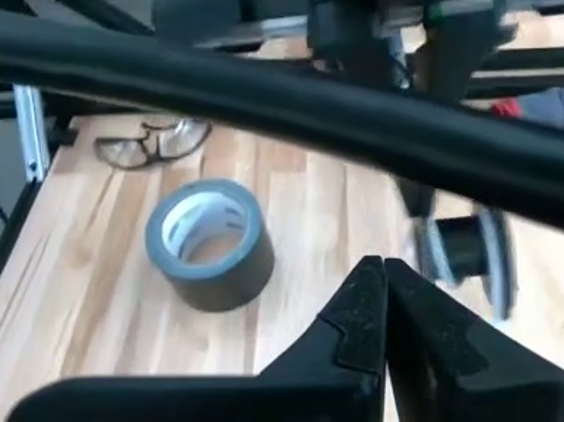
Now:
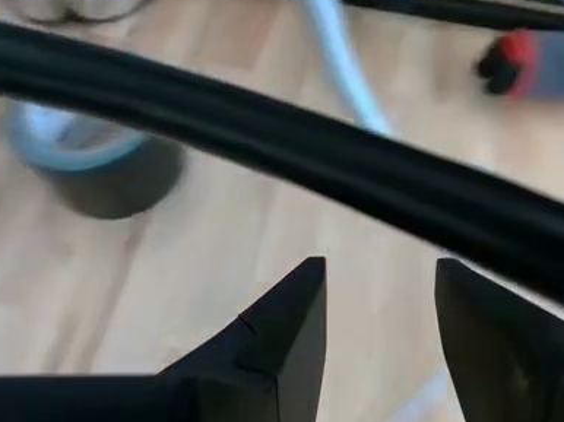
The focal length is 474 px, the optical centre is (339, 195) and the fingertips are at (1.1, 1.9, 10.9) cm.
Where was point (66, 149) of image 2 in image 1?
[197, 261]
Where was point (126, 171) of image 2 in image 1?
[243, 270]
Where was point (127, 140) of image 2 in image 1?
[243, 247]
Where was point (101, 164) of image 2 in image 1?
[228, 268]
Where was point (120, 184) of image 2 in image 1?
[239, 281]
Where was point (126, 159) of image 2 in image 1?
[244, 261]
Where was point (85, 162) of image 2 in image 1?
[216, 269]
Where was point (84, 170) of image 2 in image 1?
[217, 275]
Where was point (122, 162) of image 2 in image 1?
[241, 264]
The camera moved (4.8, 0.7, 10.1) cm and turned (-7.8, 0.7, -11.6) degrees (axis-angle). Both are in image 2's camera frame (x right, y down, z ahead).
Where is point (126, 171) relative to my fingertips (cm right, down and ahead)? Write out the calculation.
In image 1: (243, 270)
Lens distortion: small
With the camera's turn undone = (243, 270) rotated by (7.8, -0.7, 11.6) degrees = (231, 184)
Shift in x = 231 − 126 = 105 px
Pixels from centre = 231 − 339 = -108 px
Depth = (focal length × move right − pixels from centre × move ahead) ÷ shift = (474 × 4.8 − (-108) × 10.1) ÷ 105 = (2275.2 − (-1090.8)) ÷ 105 = 3366 ÷ 105 = 32.1 cm
Right of the camera = (x − centre x) × depth ÷ focal length = (126 − 339) × 32.1 ÷ 474 = -14.4 cm
Down from the camera = (y − centre y) × depth ÷ focal length = (171 − 195) × 32.1 ÷ 474 = -1.6 cm
Offset = (right, down, depth) − fingertips = (-14.4, -1.6, 32.1) − (1.1, 1.9, 10.9) = (-15.5, -3.5, 21.2) cm
Between the fingers? no
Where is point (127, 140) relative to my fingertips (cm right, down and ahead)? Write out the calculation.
In image 1: (243, 247)
Lens distortion: small
With the camera's turn undone = (243, 247) rotated by (7.8, -0.7, 11.6) degrees = (235, 162)
Shift in x = 235 − 127 = 108 px
Pixels from centre = 235 − 339 = -104 px
Depth = (focal length × move right − pixels from centre × move ahead) ÷ shift = (474 × 4.8 − (-104) × 10.1) ÷ 108 = (2275.2 − (-1050.4)) ÷ 108 = 3325.6 ÷ 108 = 30.8 cm
Right of the camera = (x − centre x) × depth ÷ focal length = (127 − 339) × 30.8 ÷ 474 = -13.8 cm
Down from the camera = (y − centre y) × depth ÷ focal length = (140 − 195) × 30.8 ÷ 474 = -3.6 cm
Offset = (right, down, depth) − fingertips = (-13.8, -3.6, 30.8) − (1.1, 1.9, 10.9) = (-14.9, -5.5, 19.9) cm
Between the fingers? no
